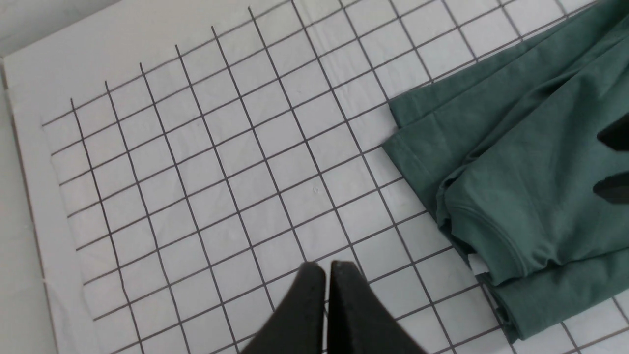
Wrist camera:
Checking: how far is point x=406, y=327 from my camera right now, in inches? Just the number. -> 16.1
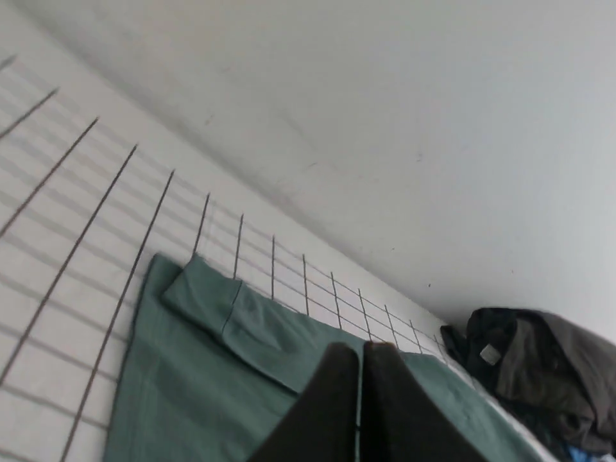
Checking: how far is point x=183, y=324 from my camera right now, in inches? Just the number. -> 19.4
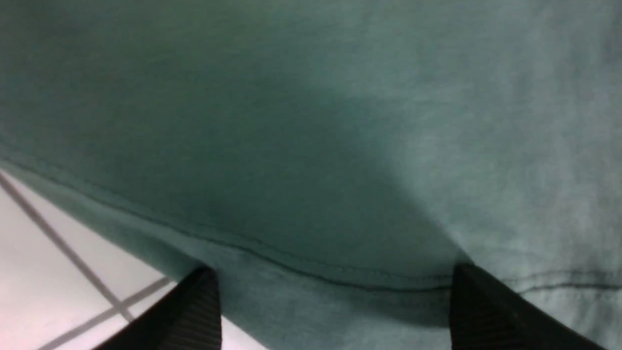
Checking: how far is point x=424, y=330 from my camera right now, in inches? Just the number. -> 5.3
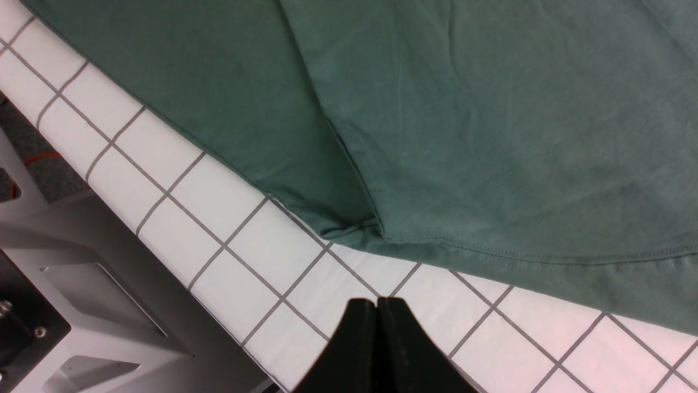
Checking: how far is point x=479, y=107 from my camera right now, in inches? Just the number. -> 11.6
